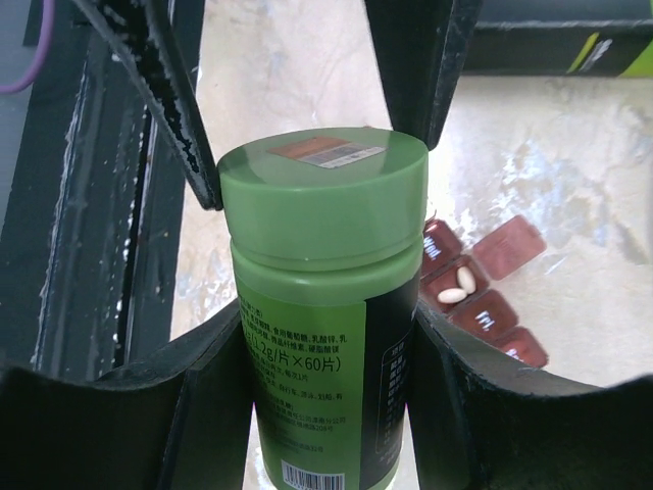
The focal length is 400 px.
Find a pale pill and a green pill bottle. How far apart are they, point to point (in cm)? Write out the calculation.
Pale pill: pixel (454, 295), depth ≈ 27.1 cm
Green pill bottle: pixel (324, 204), depth ≈ 7.5 cm
Gap across the image ≈ 9.1 cm
Depth gap = 27.1 − 7.5 = 19.6 cm
Straight-line distance = √(gap across the image² + depth gap²) = √(9.1² + 19.6²) = 21.6 cm
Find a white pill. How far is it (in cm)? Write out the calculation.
Position in the image: (465, 278)
Opposite edges: (462, 268), (470, 293)
Apparent span = √((470 − 462)² + (293 − 268)²) = 26 px
Real span ≈ 1.8 cm
Depth = focal length × real span ÷ apparent span = 400 × 1.8 ÷ 26 = 27.7 cm
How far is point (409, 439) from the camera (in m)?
0.266
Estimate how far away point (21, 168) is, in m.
0.336
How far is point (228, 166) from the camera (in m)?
0.089
